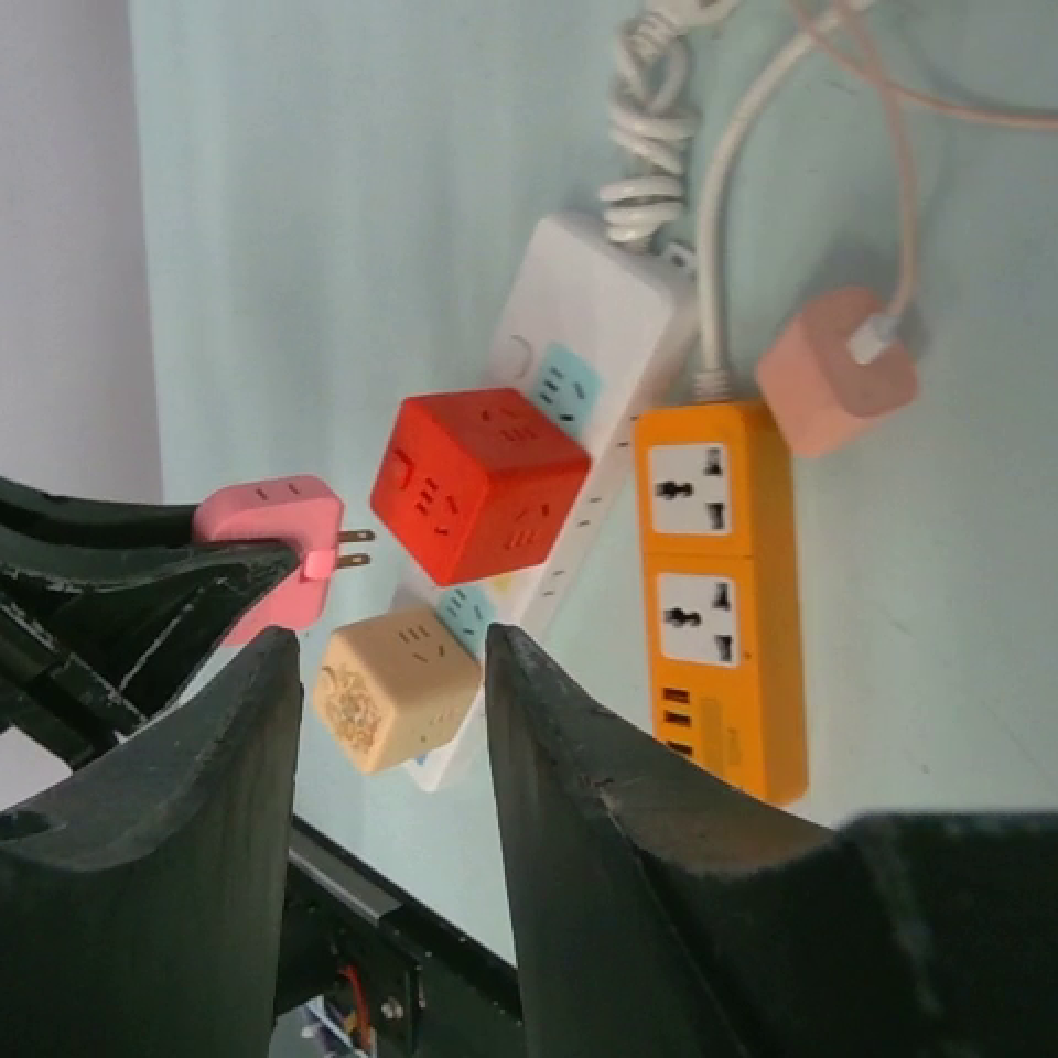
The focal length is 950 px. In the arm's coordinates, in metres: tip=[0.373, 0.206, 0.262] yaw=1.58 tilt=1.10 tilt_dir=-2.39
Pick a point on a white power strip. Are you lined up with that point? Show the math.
White power strip: at (591, 342)
Spot straight below the gripper: (1024, 510)
Offset right in the image ≈ -0.150 m
Offset up in the image ≈ 0.053 m
Image right, in the arm's axes = (cos(yaw), sin(yaw)) = (cos(1.58), sin(1.58)) = (-0.009, 1.000)
Image up, in the arm's axes = (-sin(yaw), cos(yaw)) = (-1.000, -0.009)
Move = offset right × image right + offset up × image up = -0.150 × (-0.009, 1.000) + 0.053 × (-1.000, -0.009) = (-0.052, -0.150) m
New position = tip + move = (0.373, 0.206) + (-0.052, -0.150) = (0.321, 0.056) m
Distance to move = √((-0.052)² + (-0.150)²) = 0.159 m
Lined up (within 0.02 m)? 0.159 ≥ 0.02, so no
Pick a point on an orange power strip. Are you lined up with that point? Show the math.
Orange power strip: at (708, 446)
Spot straight below the gripper: (1024, 510)
Offset right in the image ≈ -0.094 m
Offset up in the image ≈ 0.015 m
Image right, in the arm's axes = (cos(yaw), sin(yaw)) = (cos(1.58), sin(1.58)) = (-0.009, 1.000)
Image up, in the arm's axes = (-sin(yaw), cos(yaw)) = (-1.000, -0.009)
Move = offset right × image right + offset up × image up = -0.094 × (-0.009, 1.000) + 0.015 × (-1.000, -0.009) = (-0.014, -0.094) m
New position = tip + move = (0.373, 0.206) + (-0.014, -0.094) = (0.359, 0.112) m
Distance to move = √((-0.014)² + (-0.094)²) = 0.095 m
Lined up (within 0.02 m)? 0.095 ≥ 0.02, so no
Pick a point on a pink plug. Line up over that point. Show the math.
Pink plug: at (287, 508)
Spot straight below the gripper: (1024, 510)
Offset right in the image ≈ -0.177 m
Offset up in the image ≈ -0.006 m
Image right, in the arm's axes = (cos(yaw), sin(yaw)) = (cos(1.58), sin(1.58)) = (-0.009, 1.000)
Image up, in the arm's axes = (-sin(yaw), cos(yaw)) = (-1.000, -0.009)
Move = offset right × image right + offset up × image up = -0.177 × (-0.009, 1.000) + (-0.006) × (-1.000, -0.009) = (0.008, -0.177) m
New position = tip + move = (0.373, 0.206) + (0.008, -0.177) = (0.381, 0.029) m
Distance to move = √(0.008² + (-0.177)²) = 0.177 m
Lined up before the move (within 0.02 m)? 0.177 ≥ 0.02, so no
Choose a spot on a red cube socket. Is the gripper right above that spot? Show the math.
Red cube socket: at (481, 474)
Spot straight below the gripper: (1024, 510)
Offset right in the image ≈ -0.150 m
Offset up in the image ≈ 0.003 m
Image right, in the arm's axes = (cos(yaw), sin(yaw)) = (cos(1.58), sin(1.58)) = (-0.009, 1.000)
Image up, in the arm's axes = (-sin(yaw), cos(yaw)) = (-1.000, -0.009)
Move = offset right × image right + offset up × image up = -0.150 × (-0.009, 1.000) + 0.003 × (-1.000, -0.009) = (-0.002, -0.150) m
New position = tip + move = (0.373, 0.206) + (-0.002, -0.150) = (0.371, 0.056) m
Distance to move = √((-0.002)² + (-0.150)²) = 0.150 m
Lined up (within 0.02 m)? 0.150 ≥ 0.02, so no
